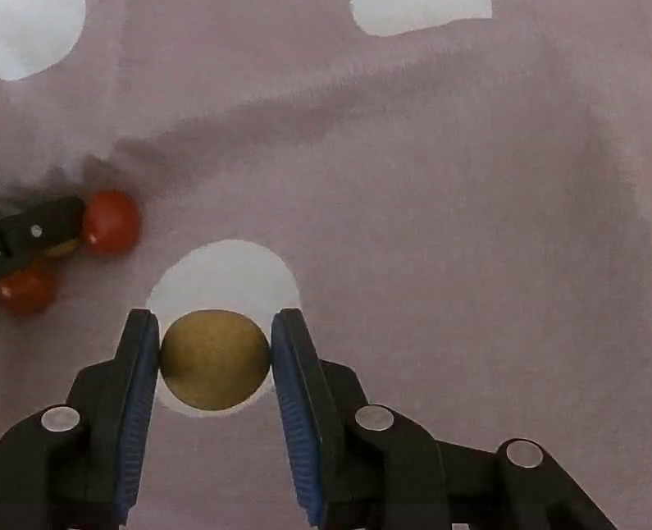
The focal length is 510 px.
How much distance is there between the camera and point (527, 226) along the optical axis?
0.161 m

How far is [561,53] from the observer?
15.8cm

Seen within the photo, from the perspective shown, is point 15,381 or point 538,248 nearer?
point 538,248

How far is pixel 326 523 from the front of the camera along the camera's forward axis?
0.073 meters

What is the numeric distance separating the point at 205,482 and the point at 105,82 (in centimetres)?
17.1

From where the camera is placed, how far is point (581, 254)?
0.480 feet

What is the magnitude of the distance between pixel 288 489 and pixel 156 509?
0.050m

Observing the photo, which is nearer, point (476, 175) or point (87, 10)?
point (476, 175)

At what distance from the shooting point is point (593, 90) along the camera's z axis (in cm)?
14.9

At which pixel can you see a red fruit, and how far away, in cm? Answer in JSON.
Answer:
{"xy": [113, 222], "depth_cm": 20.0}

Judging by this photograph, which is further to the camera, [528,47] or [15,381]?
[15,381]

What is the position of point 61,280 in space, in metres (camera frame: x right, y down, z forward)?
(-0.120, 0.010, 0.210)

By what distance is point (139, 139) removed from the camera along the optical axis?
0.194 metres

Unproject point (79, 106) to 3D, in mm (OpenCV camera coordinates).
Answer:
(-108, -69, 196)

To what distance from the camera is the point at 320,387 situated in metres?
0.094

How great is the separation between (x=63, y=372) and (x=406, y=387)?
13.9 centimetres

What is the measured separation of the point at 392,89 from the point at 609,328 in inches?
4.50

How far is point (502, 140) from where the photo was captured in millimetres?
169
